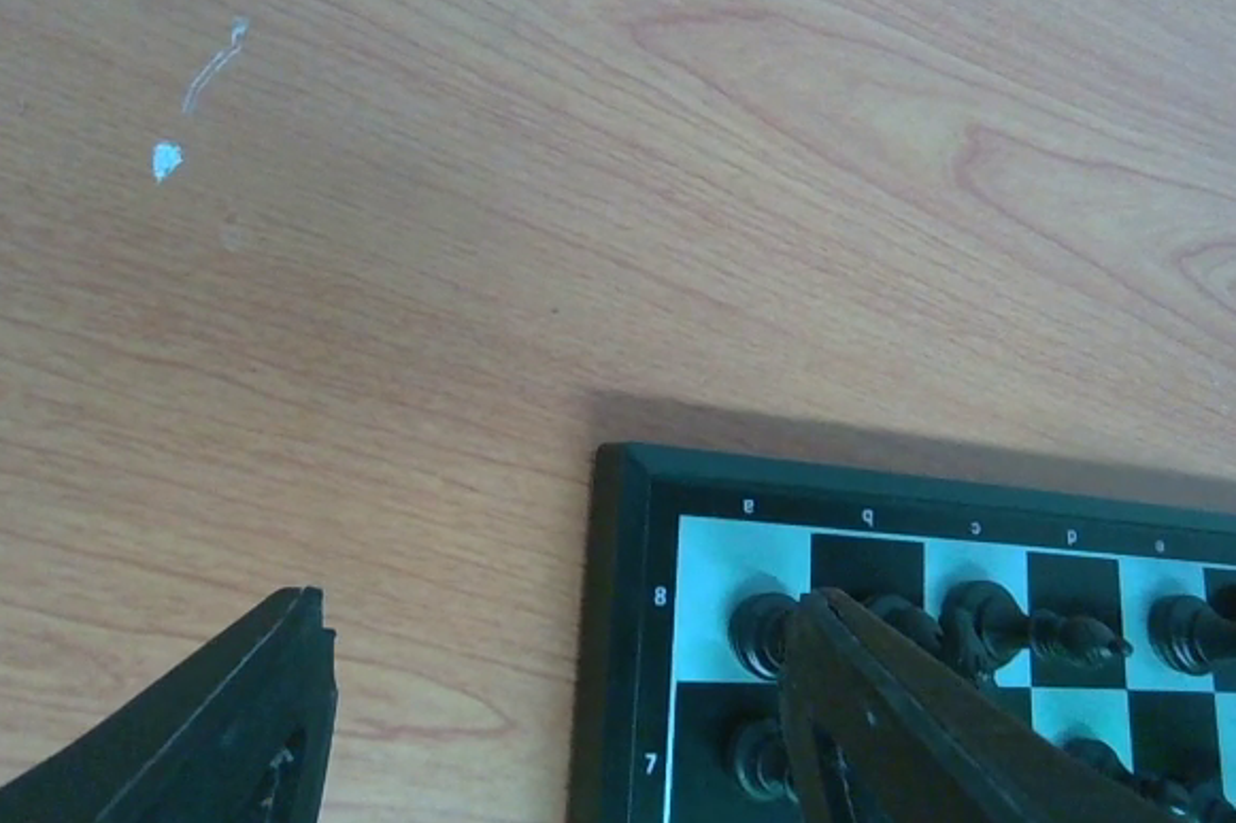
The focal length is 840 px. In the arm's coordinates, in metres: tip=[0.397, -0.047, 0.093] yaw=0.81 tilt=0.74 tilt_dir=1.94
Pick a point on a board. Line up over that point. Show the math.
Board: at (694, 530)
Spot straight below the gripper: (418, 596)
Gap right in the picture ≈ 0.054 m
Gap up in the picture ≈ 0.013 m
Picture right, in the arm's axes = (cos(yaw), sin(yaw)) = (cos(0.81), sin(0.81)) = (0.689, 0.724)
Picture up, in the arm's axes = (-sin(yaw), cos(yaw)) = (-0.724, 0.689)
Move = gap right × picture right + gap up × picture up = 0.054 × (0.689, 0.724) + 0.013 × (-0.724, 0.689) = (0.028, 0.048) m
Target = tip + move = (0.397, -0.047) + (0.028, 0.048) = (0.425, 0.001) m
Length of the move = √(0.028² + 0.048²) = 0.056 m
Lined up already (within 0.02 m)? 0.056 ≥ 0.02, so no
